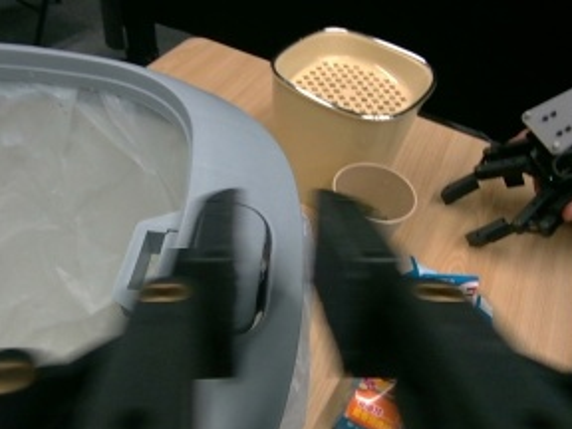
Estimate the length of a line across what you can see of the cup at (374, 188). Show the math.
Physical size ≈ 7.0 cm
Endpoints: (349, 165), (406, 218)
Apparent size = √((406 − 349)² + (218 − 165)²) = 78 px
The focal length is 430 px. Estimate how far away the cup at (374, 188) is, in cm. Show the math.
Depth = focal length × physical size / apparent size = 430 × 7.0 / 78 = 38.6 cm
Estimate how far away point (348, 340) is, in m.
0.086
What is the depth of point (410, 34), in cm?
100.8
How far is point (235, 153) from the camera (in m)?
0.142
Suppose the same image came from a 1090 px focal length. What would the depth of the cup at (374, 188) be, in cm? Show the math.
Depth = focal length × physical size / apparent size = 1090 × 7.0 / 78 = 97.8 cm
